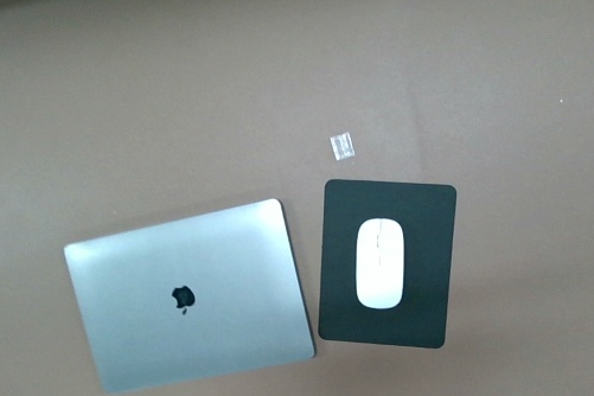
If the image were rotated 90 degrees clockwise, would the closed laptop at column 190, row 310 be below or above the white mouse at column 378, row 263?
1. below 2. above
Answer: 2
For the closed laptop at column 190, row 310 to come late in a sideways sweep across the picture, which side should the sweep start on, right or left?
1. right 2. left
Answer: 1
